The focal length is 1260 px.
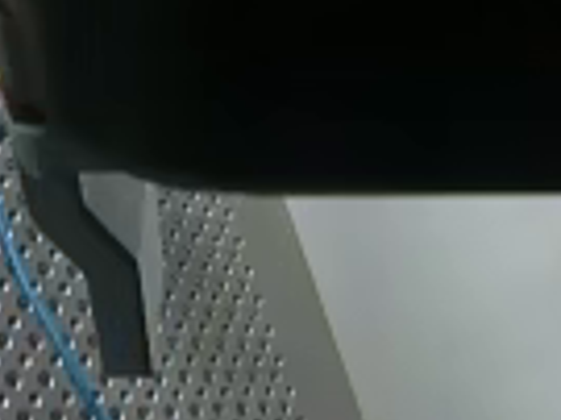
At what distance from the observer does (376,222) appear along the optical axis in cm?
129.3

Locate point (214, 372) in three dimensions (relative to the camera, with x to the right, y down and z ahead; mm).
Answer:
(-37, 91, 702)

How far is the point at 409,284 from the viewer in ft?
4.134

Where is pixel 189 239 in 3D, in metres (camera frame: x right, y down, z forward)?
(-0.054, 0.017, 0.742)

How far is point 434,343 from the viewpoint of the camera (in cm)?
123.4

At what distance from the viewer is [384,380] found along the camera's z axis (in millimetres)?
1258

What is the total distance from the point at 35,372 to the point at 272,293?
216 mm

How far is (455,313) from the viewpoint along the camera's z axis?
4.023ft

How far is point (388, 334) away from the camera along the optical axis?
1262 millimetres

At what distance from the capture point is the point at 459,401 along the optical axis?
1208 millimetres

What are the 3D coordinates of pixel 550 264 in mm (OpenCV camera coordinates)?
(254, 51, 1186)

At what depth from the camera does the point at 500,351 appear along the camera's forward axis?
1194mm

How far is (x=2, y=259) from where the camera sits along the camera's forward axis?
61.6cm
